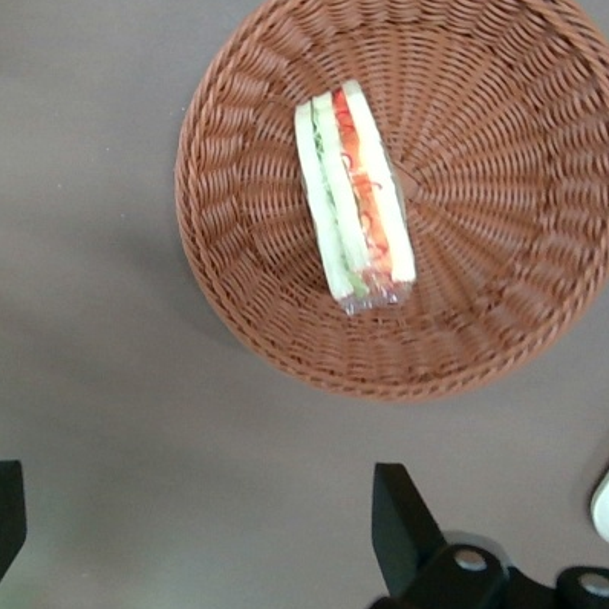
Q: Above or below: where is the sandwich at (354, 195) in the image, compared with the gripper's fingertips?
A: above
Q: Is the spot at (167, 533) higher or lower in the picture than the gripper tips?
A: lower
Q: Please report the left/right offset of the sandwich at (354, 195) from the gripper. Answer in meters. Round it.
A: right: 0.08 m
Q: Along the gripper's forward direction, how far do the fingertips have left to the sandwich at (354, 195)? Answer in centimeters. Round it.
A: 20 cm
